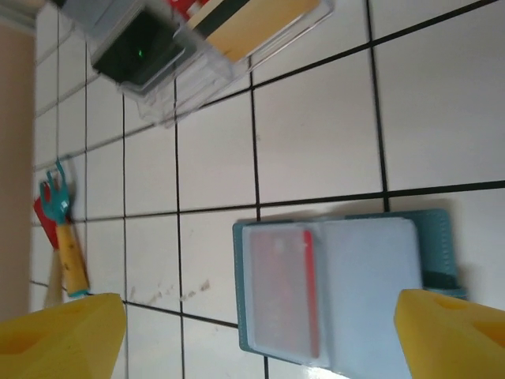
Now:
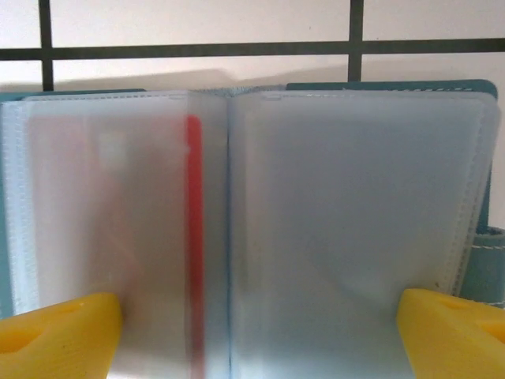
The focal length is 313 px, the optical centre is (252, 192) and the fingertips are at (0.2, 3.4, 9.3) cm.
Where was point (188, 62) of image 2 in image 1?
[312, 205]
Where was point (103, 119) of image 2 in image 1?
[277, 234]
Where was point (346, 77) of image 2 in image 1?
[382, 209]
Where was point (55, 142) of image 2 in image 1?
[261, 243]
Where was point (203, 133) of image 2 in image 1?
[311, 237]
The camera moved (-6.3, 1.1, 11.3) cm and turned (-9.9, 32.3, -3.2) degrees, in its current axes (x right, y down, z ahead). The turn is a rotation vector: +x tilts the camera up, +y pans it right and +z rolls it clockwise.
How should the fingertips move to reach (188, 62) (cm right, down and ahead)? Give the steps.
Same point in image 1: (312, 205)
Lens distortion: small
With the camera's turn undone = (312, 205) rotated by (9.9, -32.3, 3.2) degrees = (129, 147)
Shift in y = 147 - 62 = 85 px
Pixels from centre = 147 - 192 = -45 px
Depth = (focal length * move down - pixels from centre * move ahead) / shift = (313 * 1.1 - (-45) * 11.3) / 85 = (344.3 - (-508.5)) / 85 = 852.8 / 85 = 10.0 cm
Right of the camera = (x - centre x) * depth / focal length = (188 - 252) * 10.0 / 313 = -2.0 cm
Down from the camera = (y - centre y) * depth / focal length = (62 - 192) * 10.0 / 313 = -4.2 cm
From the fingertips = (right, down, depth) - fingertips = (-2.0, -4.2, 10.0) - (0.2, 3.4, 9.3) = (-2.2, -7.6, 0.7) cm
Would the fingertips close on that exact spot? no
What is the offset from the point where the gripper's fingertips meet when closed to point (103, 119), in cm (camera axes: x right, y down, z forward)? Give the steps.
Same point in image 1: (277, 234)
Lens distortion: small
With the camera's turn undone = (277, 234) rotated by (9.9, -32.3, 3.2) degrees = (86, 176)
Shift in y = 176 - 119 = 57 px
Pixels from centre = 176 - 192 = -16 px
Depth = (focal length * move down - pixels from centre * move ahead) / shift = (313 * 1.1 - (-16) * 11.3) / 57 = (344.3 - (-180.8)) / 57 = 525.1 / 57 = 9.2 cm
Right of the camera = (x - centre x) * depth / focal length = (103 - 252) * 9.2 / 313 = -4.4 cm
Down from the camera = (y - centre y) * depth / focal length = (119 - 192) * 9.2 / 313 = -2.1 cm
From the fingertips = (right, down, depth) - fingertips = (-4.4, -2.1, 9.2) - (0.2, 3.4, 9.3) = (-4.6, -5.5, -0.1) cm
Would the fingertips close on that exact spot? no
